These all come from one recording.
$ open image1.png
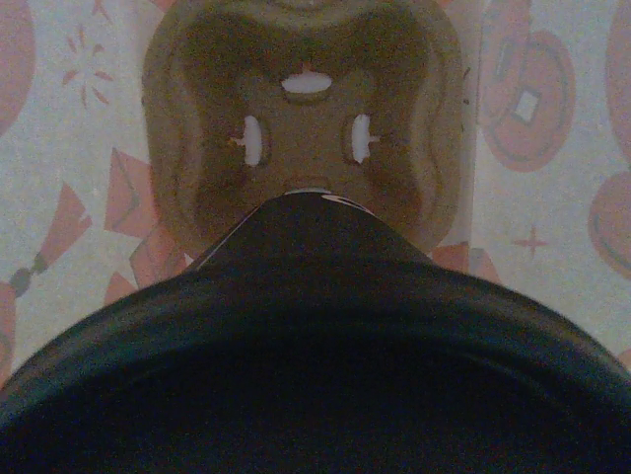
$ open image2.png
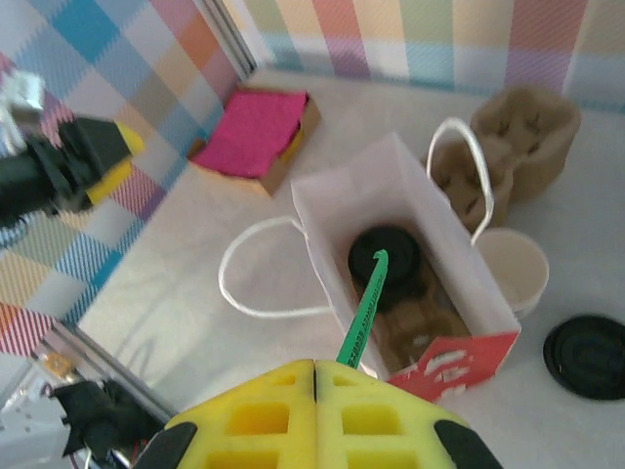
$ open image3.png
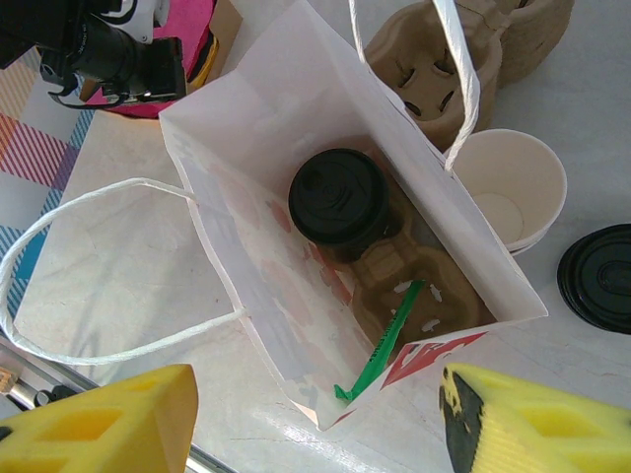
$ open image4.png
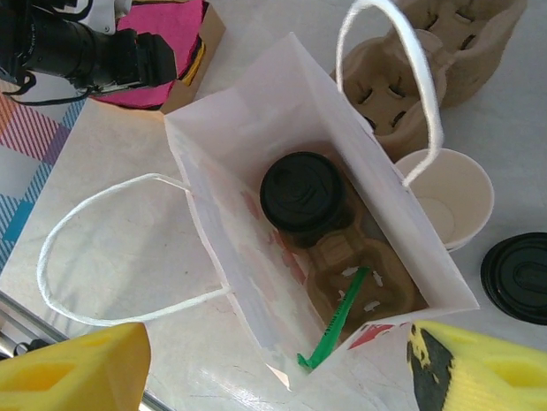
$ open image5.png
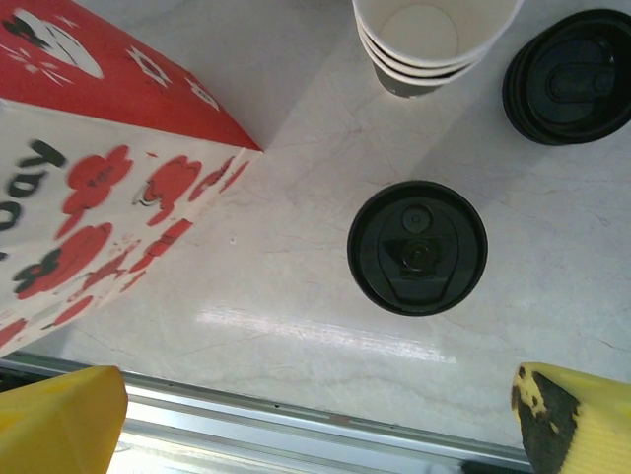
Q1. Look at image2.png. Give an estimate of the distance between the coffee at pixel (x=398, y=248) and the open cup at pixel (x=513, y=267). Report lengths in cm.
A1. 12.2 cm.

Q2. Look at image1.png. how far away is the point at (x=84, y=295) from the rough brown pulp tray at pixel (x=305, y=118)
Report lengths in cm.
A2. 13.5 cm.

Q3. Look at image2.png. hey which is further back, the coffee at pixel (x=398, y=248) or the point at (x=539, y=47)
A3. The point at (x=539, y=47).

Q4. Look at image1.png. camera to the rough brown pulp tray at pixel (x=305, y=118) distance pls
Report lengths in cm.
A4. 16.6 cm.

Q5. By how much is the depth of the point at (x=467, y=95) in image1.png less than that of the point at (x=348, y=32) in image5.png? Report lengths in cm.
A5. 17.7 cm.

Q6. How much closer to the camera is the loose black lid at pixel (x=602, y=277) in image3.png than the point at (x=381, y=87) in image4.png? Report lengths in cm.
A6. 5.5 cm.

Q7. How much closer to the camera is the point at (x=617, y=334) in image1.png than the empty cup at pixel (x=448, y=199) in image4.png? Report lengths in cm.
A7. 17.1 cm.

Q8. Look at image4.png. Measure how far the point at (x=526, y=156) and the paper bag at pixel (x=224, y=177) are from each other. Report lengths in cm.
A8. 35.9 cm.

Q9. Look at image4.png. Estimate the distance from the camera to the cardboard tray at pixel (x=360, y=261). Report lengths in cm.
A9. 41.7 cm.

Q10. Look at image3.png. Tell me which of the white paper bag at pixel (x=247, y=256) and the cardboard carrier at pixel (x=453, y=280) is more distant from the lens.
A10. The cardboard carrier.

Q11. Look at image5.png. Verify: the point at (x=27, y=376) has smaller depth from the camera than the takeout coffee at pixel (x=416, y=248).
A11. No.

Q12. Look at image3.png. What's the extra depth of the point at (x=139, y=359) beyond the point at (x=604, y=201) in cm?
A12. 16.6 cm.

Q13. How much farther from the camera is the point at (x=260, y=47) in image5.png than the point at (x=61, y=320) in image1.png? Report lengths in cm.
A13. 16.7 cm.

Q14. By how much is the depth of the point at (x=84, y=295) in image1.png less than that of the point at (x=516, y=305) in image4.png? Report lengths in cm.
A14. 16.6 cm.

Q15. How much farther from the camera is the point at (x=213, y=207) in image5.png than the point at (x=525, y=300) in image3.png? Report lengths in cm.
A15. 21.9 cm.

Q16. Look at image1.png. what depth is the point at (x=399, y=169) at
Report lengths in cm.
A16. 16.4 cm.

